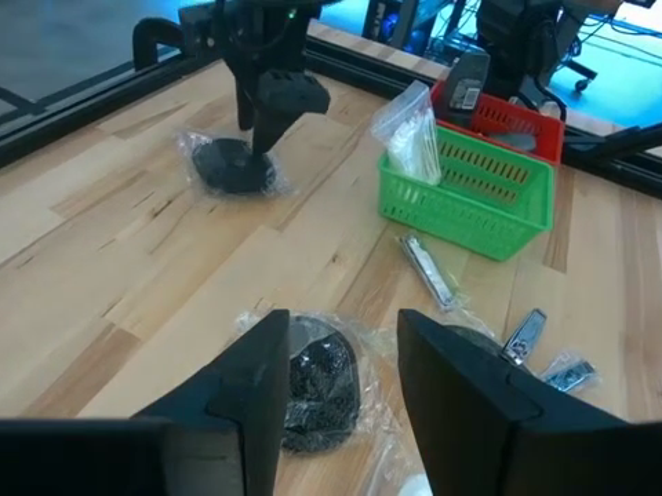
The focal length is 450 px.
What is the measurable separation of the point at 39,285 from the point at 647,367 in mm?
463

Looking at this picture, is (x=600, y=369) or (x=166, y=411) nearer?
(x=166, y=411)

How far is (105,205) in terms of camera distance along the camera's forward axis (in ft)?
1.230

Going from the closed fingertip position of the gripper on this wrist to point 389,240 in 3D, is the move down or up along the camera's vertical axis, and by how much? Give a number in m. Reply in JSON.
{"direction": "up", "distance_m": 0.027}

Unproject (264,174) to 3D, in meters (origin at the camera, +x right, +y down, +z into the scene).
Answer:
(-0.066, -0.072, 0.435)

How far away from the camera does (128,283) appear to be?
1.057 ft

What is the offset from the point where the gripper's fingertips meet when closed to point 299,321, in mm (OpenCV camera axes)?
(-27, 33, 211)

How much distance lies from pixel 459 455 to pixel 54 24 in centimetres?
319.3

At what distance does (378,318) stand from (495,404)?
28.1cm

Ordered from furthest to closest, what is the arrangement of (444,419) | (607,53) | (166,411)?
1. (607,53)
2. (444,419)
3. (166,411)

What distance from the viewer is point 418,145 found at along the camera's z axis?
1.405 ft

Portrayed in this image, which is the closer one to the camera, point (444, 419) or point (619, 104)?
point (444, 419)

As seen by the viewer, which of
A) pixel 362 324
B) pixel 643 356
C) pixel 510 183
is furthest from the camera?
pixel 510 183

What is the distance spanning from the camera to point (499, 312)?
371mm

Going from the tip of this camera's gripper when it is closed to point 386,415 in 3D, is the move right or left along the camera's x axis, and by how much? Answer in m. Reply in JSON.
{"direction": "right", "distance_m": 0.031}

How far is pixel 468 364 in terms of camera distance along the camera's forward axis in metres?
0.077

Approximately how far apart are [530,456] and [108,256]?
13.52 inches

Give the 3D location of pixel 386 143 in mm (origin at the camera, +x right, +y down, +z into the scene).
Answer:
(48, -92, 398)

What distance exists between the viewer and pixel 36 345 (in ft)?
0.900

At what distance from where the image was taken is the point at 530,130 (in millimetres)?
521

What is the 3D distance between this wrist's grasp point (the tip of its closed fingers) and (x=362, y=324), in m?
0.230

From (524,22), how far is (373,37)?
6.707ft

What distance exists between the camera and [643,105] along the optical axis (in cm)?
276.8

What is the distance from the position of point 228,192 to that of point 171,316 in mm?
144

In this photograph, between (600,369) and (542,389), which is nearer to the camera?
(542,389)

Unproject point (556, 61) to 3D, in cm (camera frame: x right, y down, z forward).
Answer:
(26.4, -22.0, 53.8)

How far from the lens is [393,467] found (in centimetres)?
26.4
